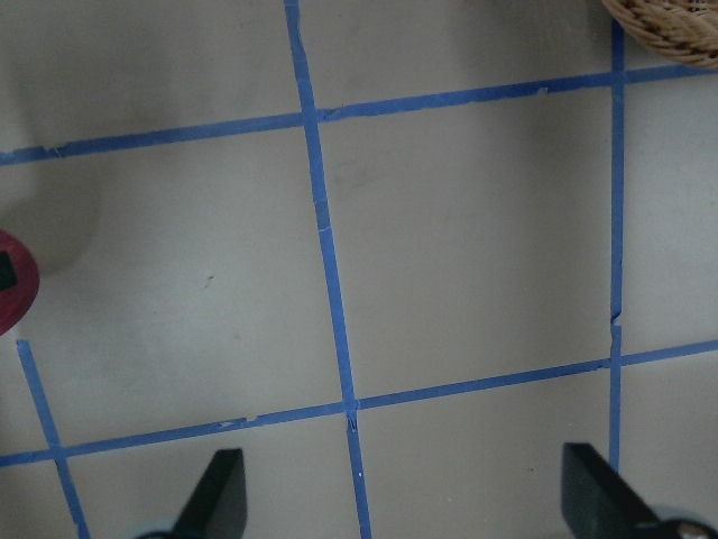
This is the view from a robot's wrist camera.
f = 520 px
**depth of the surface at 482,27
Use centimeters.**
37.5 centimeters

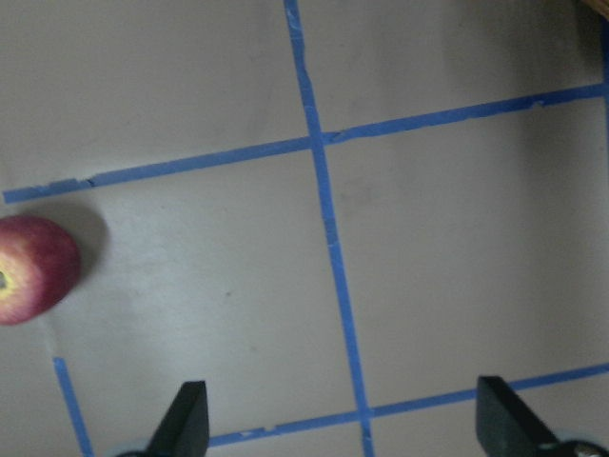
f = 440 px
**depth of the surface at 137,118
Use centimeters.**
33.6 centimeters

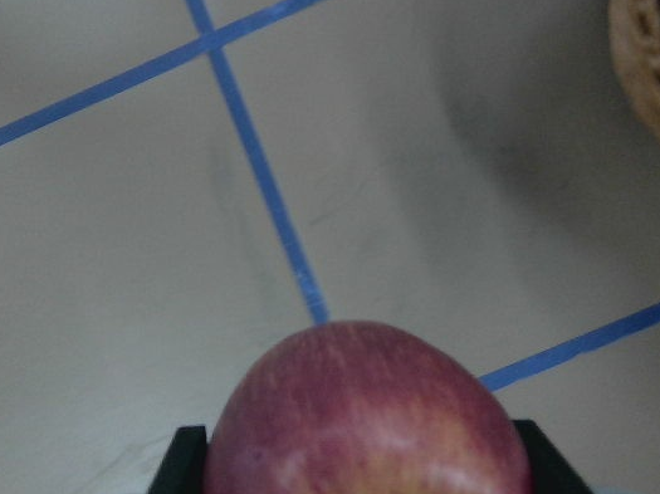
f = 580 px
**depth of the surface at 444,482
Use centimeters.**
12.0 centimeters

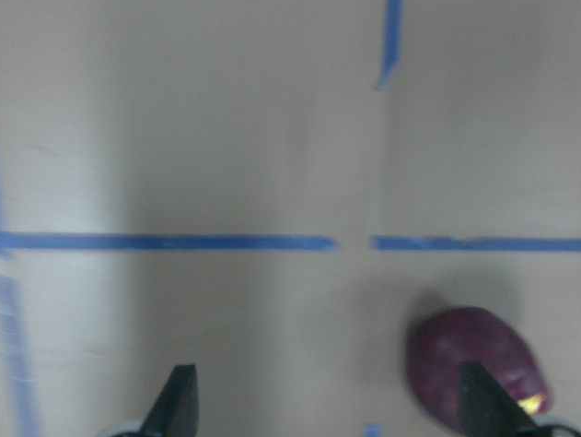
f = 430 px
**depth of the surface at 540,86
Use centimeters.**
27.7 centimeters

